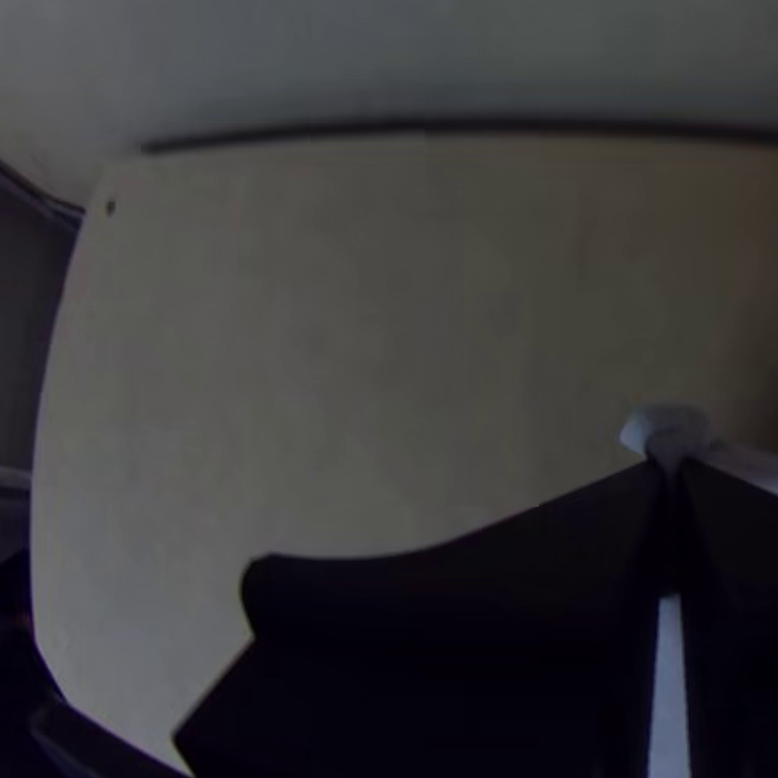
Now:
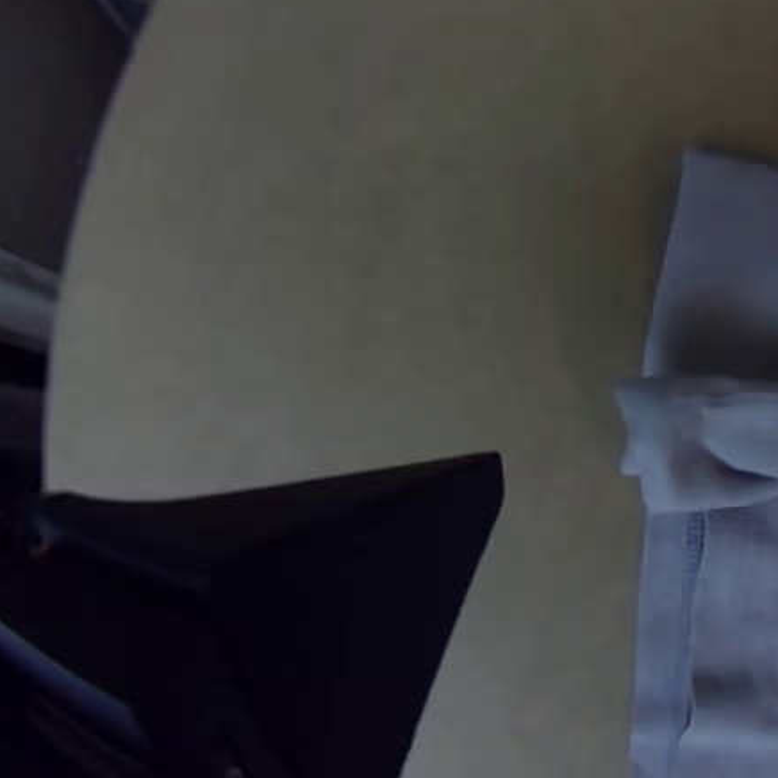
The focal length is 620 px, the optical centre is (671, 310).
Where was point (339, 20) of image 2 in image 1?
[211, 463]
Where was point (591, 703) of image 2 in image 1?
out of view
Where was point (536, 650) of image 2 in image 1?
out of view
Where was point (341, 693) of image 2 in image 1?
on the gripper
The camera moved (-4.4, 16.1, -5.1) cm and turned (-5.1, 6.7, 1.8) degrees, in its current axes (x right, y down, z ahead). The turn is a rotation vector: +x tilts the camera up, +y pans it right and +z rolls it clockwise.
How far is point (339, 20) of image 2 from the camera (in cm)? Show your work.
Same point in image 1: (211, 463)
Lens distortion: too large to triangulate
Depth by eye ≈ 20.2 cm
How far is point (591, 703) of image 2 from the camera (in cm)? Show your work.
Same point in image 1: out of view, so can't triangulate
Depth by eye ≈ 16.0 cm
